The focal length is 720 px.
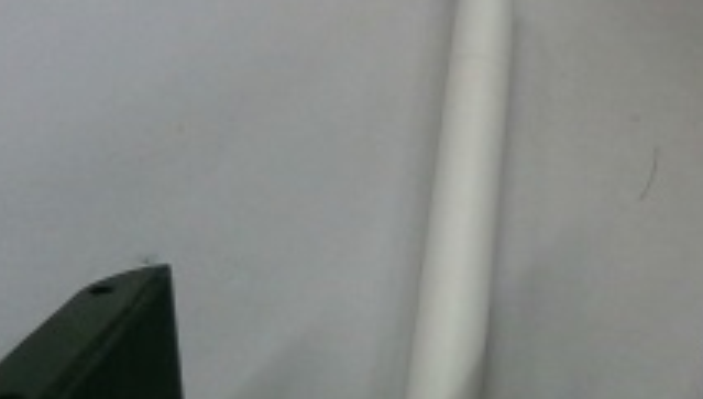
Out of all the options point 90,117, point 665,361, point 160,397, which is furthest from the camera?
point 90,117

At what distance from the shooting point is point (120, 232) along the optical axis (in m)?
0.14

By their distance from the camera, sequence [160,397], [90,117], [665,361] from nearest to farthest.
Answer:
[160,397] < [665,361] < [90,117]

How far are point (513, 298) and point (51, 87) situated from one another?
104 mm

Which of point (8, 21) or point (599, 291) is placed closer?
point (599, 291)

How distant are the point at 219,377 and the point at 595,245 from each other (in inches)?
2.99

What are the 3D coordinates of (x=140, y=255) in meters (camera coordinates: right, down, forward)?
(-0.039, 0.011, 0.135)

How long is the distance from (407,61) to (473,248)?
5.0 cm

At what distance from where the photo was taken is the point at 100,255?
135mm

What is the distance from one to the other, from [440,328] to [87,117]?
84 mm

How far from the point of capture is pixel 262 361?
12.5 centimetres

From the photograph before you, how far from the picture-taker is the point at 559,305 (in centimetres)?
13.3

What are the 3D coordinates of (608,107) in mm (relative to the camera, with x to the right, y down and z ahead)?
(57, -20, 156)

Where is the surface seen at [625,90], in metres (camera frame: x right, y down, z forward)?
(0.061, -0.024, 0.159)

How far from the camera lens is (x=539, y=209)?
14.3cm

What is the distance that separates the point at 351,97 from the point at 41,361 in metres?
0.10

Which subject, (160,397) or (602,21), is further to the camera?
(602,21)

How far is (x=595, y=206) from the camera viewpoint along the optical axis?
14.4 centimetres

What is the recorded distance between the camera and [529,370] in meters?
0.13

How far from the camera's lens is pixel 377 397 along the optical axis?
4.83 inches

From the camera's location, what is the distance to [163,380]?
88mm

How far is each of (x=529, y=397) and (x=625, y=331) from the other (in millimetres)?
23

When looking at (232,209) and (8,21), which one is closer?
(232,209)
